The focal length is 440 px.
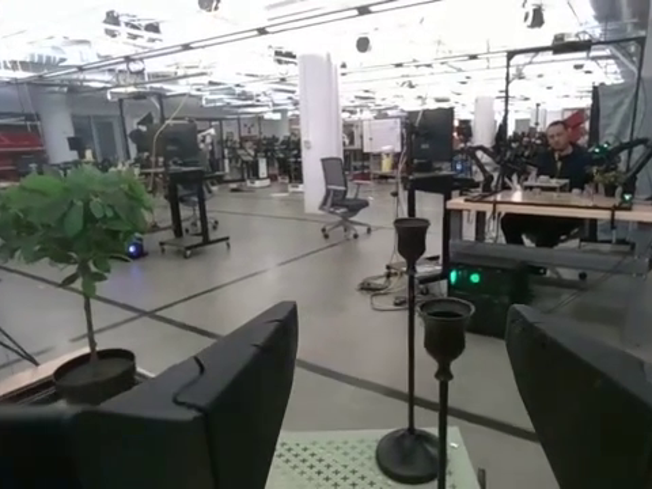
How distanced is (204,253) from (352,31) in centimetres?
323.9

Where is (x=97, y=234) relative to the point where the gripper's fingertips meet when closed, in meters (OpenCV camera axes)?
(-0.350, -0.034, 0.558)

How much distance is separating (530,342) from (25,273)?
570.0cm

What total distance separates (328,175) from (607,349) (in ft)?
18.245

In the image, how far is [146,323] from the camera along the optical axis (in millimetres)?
3377

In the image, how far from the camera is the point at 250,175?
6036mm

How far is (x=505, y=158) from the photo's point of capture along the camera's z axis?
3.249 metres

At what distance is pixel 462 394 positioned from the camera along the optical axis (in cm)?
224.7

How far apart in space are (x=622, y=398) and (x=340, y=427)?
2.193 meters

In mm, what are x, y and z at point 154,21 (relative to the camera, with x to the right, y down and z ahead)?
(-1989, -2604, 5295)

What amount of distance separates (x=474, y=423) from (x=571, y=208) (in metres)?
1.439

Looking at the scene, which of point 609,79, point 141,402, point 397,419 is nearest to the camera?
point 141,402

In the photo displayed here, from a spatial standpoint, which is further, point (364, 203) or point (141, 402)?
point (364, 203)

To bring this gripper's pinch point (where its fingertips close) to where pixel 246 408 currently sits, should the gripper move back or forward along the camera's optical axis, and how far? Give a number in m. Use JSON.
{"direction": "back", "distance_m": 0.034}

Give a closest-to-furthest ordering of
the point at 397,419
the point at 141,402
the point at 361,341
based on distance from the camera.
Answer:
1. the point at 141,402
2. the point at 397,419
3. the point at 361,341

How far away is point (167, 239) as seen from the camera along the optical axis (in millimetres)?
5342

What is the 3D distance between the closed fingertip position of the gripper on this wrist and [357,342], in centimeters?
285.7

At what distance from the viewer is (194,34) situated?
5405 mm

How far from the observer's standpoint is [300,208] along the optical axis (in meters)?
6.219

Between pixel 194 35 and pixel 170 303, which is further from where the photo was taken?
pixel 194 35

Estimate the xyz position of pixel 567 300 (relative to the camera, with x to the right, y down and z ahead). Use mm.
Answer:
(1867, 437, 3263)

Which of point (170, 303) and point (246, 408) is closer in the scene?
point (246, 408)

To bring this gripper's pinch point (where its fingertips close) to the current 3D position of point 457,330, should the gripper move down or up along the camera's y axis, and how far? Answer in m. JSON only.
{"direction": "down", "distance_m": 0.033}

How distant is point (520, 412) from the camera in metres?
2.053

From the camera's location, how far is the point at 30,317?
3.630 m

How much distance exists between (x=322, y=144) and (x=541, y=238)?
10.638 ft

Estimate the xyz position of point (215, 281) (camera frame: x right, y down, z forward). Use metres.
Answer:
(-1.012, 0.346, 4.171)
